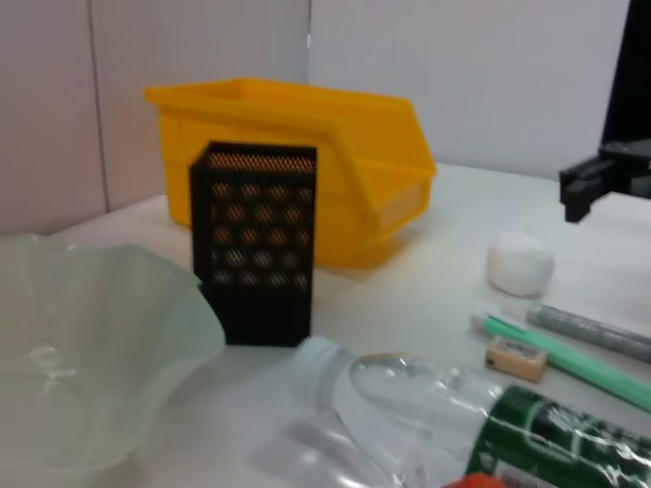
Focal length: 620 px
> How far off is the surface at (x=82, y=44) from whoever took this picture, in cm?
52.5
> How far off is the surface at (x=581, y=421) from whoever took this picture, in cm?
26.2
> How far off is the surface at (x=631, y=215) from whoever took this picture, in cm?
68.4
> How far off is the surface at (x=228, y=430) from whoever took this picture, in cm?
31.0
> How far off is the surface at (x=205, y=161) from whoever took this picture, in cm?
38.9
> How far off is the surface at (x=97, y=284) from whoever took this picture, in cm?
37.6
